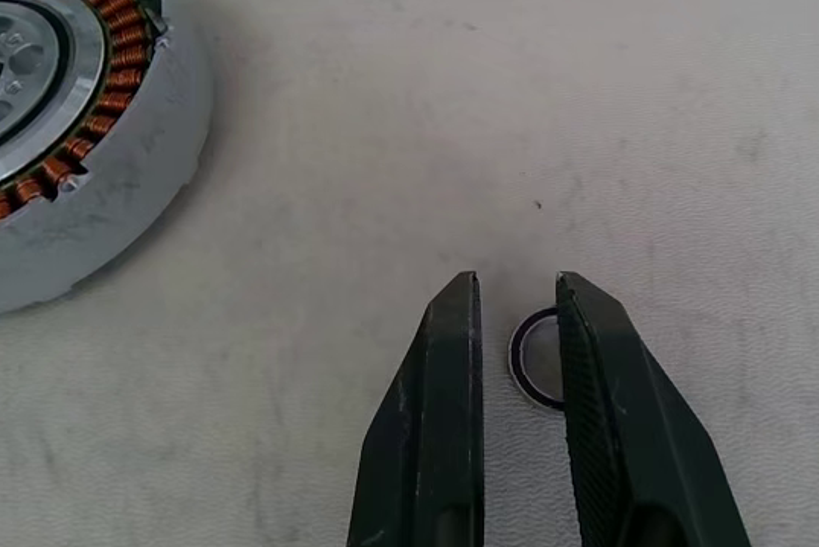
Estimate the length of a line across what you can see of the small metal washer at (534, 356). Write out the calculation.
Real size ≈ 1.6 cm
Endpoints: (532, 314), (537, 402)
Apparent size = √((537 - 532)² + (402 - 314)²) = 88 px
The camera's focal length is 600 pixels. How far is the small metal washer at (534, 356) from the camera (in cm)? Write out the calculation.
Distance from the camera = focal length × real size / apparent size = 600 × 1.6 / 88 = 10.9 cm
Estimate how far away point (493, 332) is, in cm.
11.2
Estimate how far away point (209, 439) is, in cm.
10.4
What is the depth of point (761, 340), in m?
0.11
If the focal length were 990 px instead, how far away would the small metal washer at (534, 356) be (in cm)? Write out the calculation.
Distance from the camera = focal length × real size / apparent size = 990 × 1.6 / 88 = 18.0 cm
